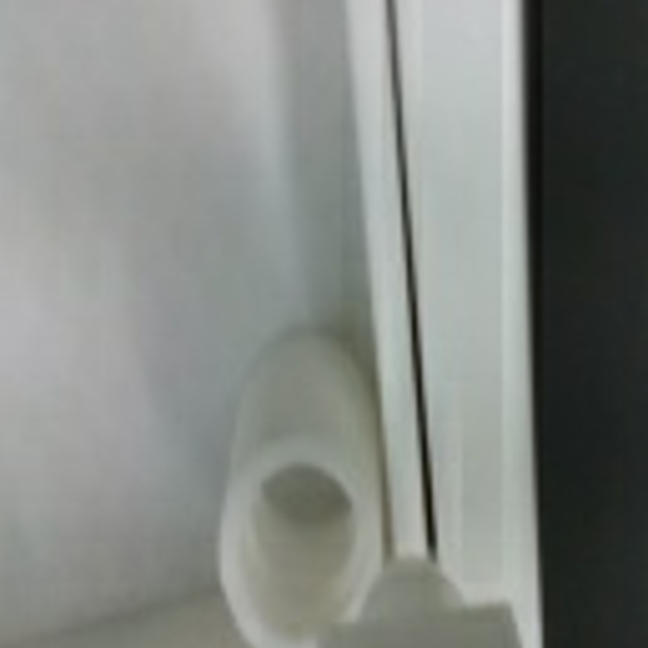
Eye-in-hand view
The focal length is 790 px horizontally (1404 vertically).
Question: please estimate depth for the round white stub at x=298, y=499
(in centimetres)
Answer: 18.1 centimetres

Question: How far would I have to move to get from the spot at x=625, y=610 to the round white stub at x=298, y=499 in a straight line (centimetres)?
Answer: 8.6 centimetres

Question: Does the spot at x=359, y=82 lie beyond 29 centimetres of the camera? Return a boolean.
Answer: False

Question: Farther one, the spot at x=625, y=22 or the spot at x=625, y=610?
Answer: The spot at x=625, y=610

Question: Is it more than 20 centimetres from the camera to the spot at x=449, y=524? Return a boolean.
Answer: False

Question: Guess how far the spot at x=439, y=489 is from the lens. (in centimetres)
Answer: 15.5 centimetres

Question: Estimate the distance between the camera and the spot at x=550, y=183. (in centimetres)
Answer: 16.8 centimetres

